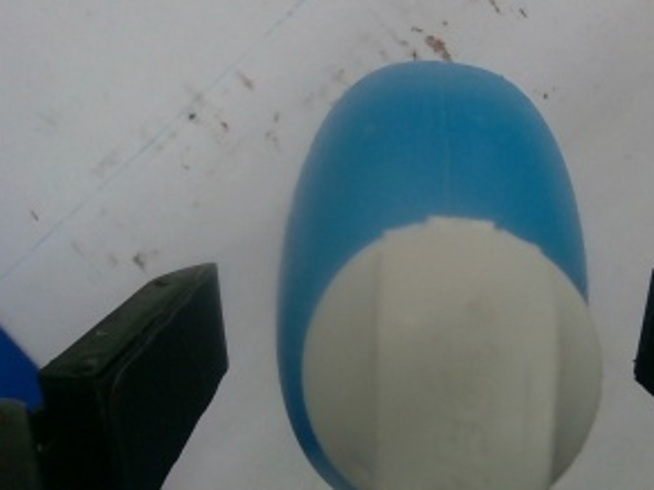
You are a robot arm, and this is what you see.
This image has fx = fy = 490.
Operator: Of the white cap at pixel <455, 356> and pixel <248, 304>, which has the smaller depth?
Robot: the white cap at pixel <455, 356>
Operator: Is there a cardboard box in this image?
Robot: nope
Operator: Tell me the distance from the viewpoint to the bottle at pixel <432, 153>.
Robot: around 7.1 centimetres
